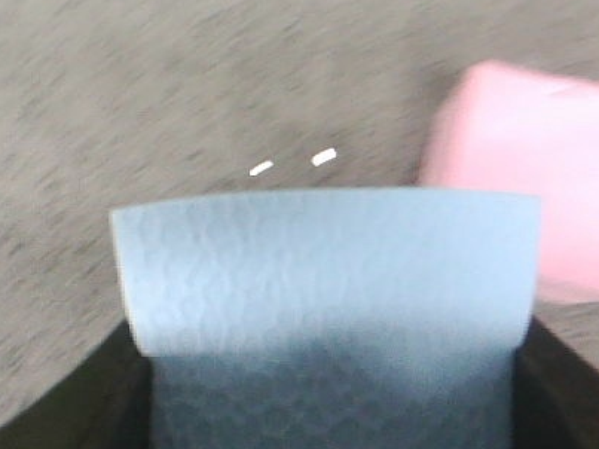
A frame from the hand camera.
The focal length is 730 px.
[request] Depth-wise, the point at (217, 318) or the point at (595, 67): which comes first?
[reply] the point at (217, 318)
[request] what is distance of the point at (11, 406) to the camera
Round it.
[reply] 27 centimeters
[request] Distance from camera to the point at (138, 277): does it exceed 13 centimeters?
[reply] no
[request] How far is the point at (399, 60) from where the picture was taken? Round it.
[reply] 28 centimeters
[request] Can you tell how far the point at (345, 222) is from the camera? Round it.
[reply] 9 centimeters
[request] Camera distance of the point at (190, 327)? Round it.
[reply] 10 centimeters
